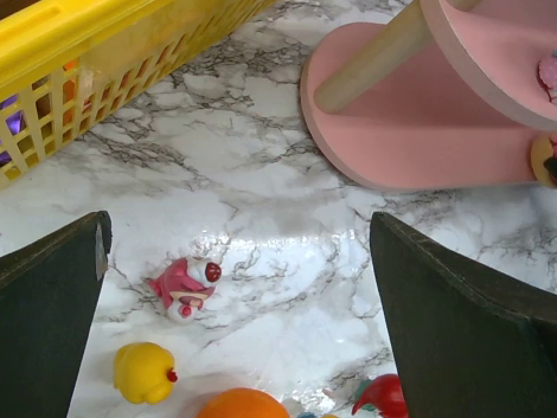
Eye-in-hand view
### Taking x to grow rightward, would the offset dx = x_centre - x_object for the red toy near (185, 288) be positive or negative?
positive

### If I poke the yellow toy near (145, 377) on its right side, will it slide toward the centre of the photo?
no

